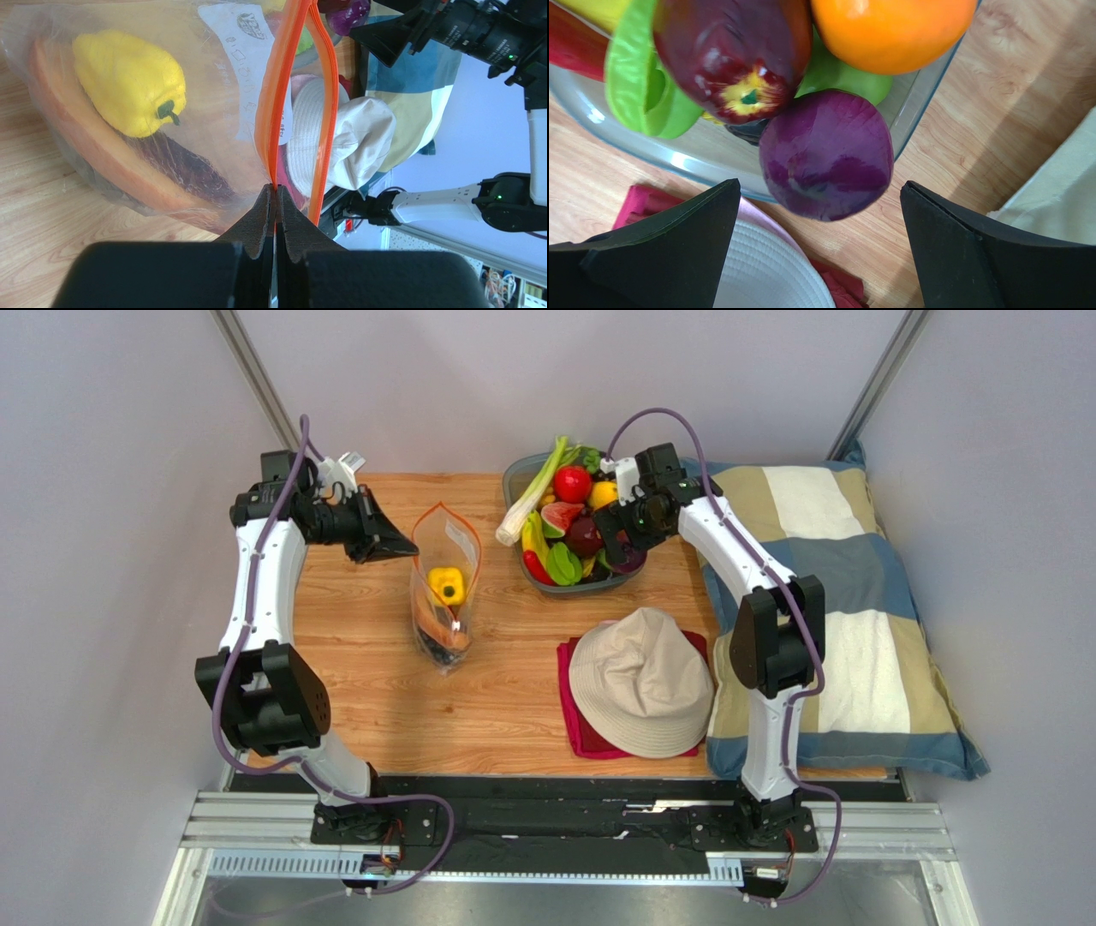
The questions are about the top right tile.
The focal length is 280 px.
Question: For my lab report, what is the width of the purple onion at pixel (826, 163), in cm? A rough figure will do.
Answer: 7 centimeters

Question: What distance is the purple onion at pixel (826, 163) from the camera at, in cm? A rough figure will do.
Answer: 14 centimeters

